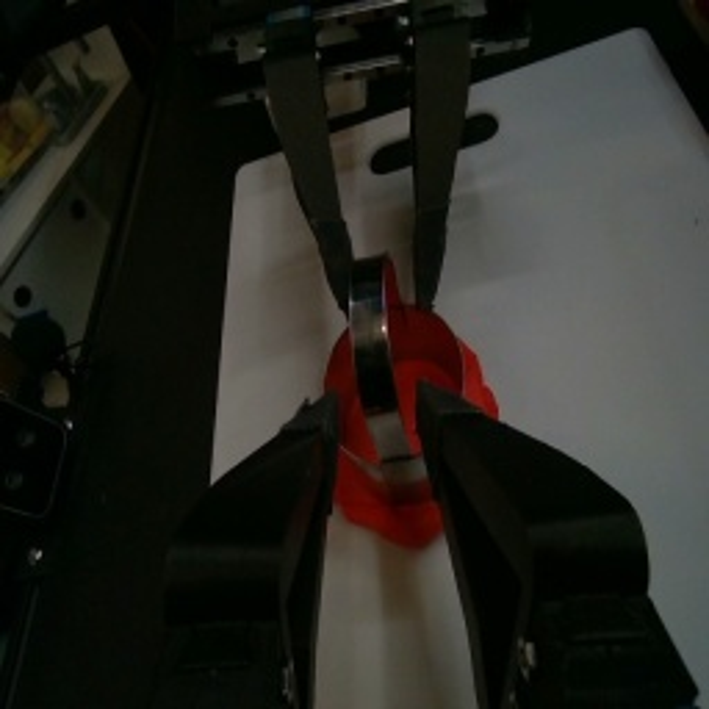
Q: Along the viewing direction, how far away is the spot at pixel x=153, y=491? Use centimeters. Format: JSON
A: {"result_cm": 22.6}
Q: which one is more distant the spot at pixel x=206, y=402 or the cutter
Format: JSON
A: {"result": "spot at pixel x=206, y=402"}
